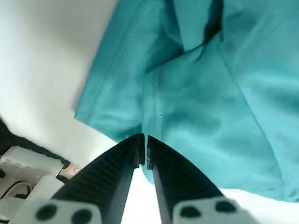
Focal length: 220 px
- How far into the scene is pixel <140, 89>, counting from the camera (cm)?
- 15.0 centimeters.
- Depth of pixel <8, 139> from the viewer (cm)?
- 22.7 centimeters.
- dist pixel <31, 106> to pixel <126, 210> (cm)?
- 15.4 centimeters.
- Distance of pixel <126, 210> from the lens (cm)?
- 25.5 centimeters.
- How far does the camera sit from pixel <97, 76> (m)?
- 0.155 meters.
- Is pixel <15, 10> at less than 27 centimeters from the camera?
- Yes.
